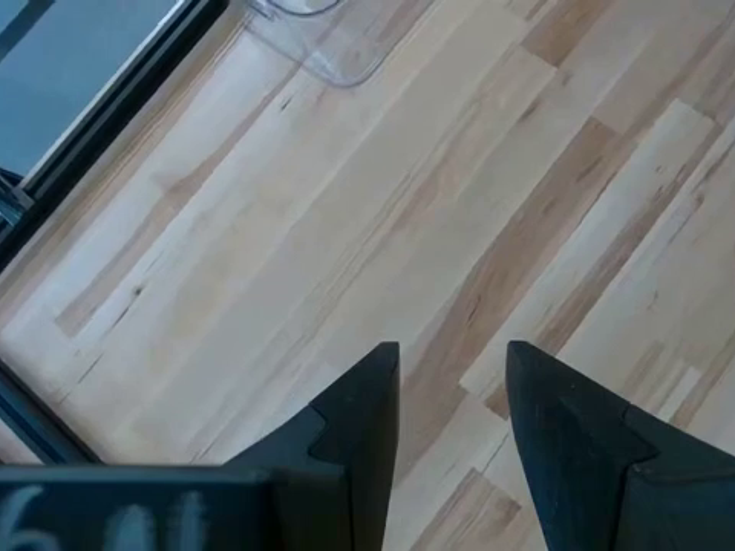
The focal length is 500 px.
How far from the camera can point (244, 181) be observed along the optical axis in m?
0.42

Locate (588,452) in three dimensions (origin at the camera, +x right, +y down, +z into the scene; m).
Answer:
(0.031, 0.024, 0.066)

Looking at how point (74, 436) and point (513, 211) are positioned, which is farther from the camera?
point (74, 436)

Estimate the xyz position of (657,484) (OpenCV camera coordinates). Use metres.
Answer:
(0.031, 0.023, 0.050)

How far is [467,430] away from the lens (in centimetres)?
35.4

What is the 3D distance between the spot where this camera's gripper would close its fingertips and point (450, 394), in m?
0.27

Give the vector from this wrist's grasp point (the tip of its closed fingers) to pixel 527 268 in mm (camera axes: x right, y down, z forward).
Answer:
(101, -25, 258)

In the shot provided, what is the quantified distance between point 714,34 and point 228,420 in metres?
0.49

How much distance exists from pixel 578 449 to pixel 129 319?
1.376ft

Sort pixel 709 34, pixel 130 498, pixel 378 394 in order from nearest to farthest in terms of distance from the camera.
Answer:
pixel 130 498 → pixel 378 394 → pixel 709 34

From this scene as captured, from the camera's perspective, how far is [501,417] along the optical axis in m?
0.35

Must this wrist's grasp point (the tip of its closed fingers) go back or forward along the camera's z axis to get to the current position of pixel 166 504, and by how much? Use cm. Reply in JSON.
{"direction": "back", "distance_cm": 7.1}

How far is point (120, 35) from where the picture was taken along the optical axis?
61.03 inches

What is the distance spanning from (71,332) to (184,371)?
0.11 meters

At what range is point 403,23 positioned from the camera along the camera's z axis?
0.42 m

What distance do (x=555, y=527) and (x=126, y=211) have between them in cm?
44.4

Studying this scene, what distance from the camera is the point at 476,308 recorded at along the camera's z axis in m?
0.37

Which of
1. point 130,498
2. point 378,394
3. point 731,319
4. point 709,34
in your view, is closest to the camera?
point 130,498

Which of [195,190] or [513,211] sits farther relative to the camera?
[195,190]

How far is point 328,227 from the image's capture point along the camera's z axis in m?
0.40

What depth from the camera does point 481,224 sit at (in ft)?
1.24

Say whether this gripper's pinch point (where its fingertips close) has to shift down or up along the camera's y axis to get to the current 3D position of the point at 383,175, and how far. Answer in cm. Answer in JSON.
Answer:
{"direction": "up", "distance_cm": 10.1}

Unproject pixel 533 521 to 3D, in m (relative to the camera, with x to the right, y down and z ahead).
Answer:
(0.116, 0.172, 0.334)

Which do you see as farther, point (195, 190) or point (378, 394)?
point (195, 190)

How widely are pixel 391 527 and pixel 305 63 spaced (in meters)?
0.38

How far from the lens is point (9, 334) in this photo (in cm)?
44.2

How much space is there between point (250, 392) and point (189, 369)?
0.179 ft
